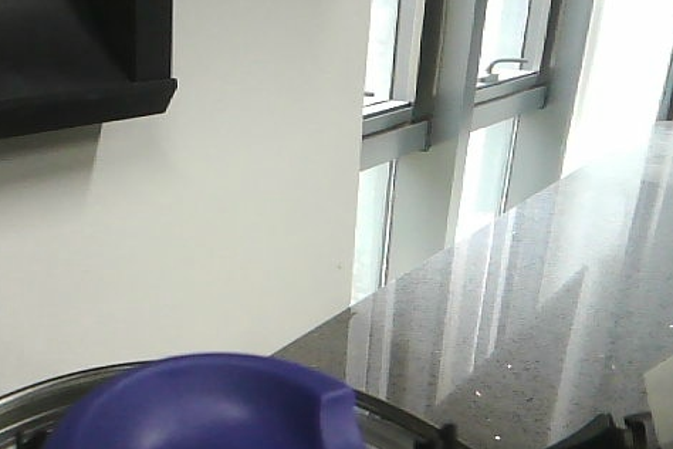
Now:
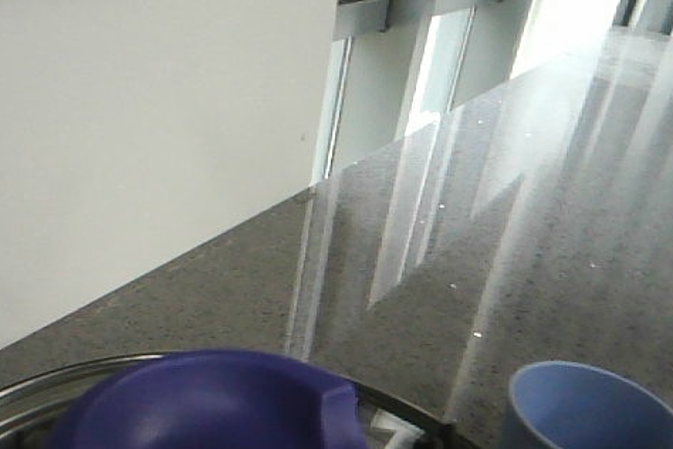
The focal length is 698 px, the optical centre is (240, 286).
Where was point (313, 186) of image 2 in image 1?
[354, 305]
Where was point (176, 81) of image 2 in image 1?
[221, 239]
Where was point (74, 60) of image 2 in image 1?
[138, 236]
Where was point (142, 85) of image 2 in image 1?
[193, 246]
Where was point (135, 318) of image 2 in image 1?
hidden
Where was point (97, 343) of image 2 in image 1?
out of view
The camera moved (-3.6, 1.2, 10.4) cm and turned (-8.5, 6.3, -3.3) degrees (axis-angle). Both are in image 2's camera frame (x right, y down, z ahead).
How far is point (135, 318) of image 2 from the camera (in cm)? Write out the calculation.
In image 1: hidden, so can't triangulate
Depth ~ 54.4 cm
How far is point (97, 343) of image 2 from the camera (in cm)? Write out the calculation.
In image 1: out of view, so can't triangulate
Depth ~ 51.2 cm
